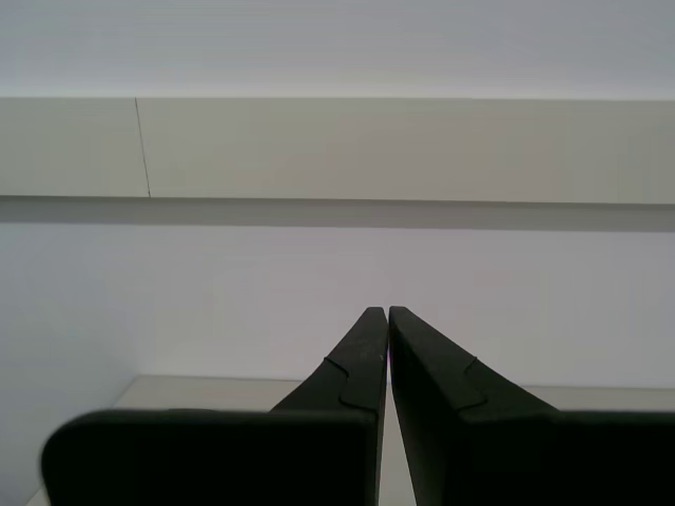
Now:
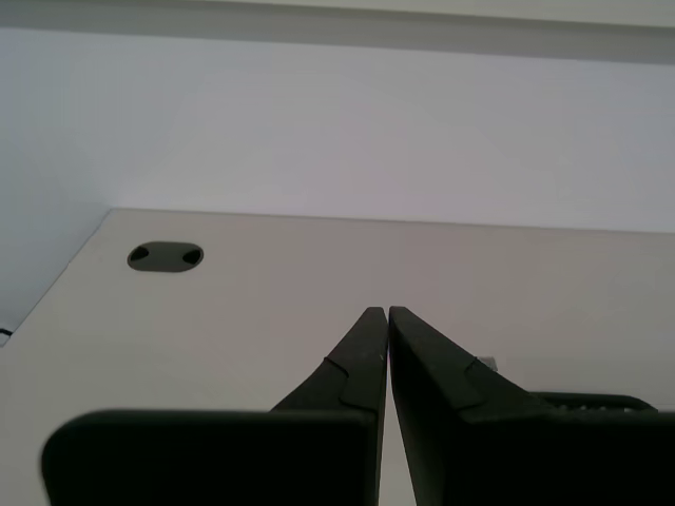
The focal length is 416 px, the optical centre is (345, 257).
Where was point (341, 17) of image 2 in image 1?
[354, 204]
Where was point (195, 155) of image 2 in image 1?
[224, 322]
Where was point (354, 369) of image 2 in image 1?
on the gripper
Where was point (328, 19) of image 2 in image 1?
[344, 206]
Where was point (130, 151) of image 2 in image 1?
[165, 319]
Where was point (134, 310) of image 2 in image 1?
hidden
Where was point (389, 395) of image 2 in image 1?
on the gripper
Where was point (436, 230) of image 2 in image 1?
hidden
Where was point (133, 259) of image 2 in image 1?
hidden
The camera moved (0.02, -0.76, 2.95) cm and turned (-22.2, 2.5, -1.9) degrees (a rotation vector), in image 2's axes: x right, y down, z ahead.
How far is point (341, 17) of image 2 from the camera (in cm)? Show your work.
In image 1: (354, 204)
Lens distortion: small
With the camera's turn undone = (354, 204) rotated by (22.2, -2.5, 1.9) degrees = (341, 22)
Disparity in y = 22 - 17 = 5 px, too small to triangulate
Estimated depth ~ 44.7 cm
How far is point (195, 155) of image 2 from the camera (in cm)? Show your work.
In image 1: (224, 322)
Lens distortion: small
With the camera's turn undone = (224, 322) rotated by (22.2, -2.5, 1.9) degrees = (202, 154)
Disparity in x = 202 - 195 = 7 px, too small to triangulate
Estimated depth ~ 55.4 cm
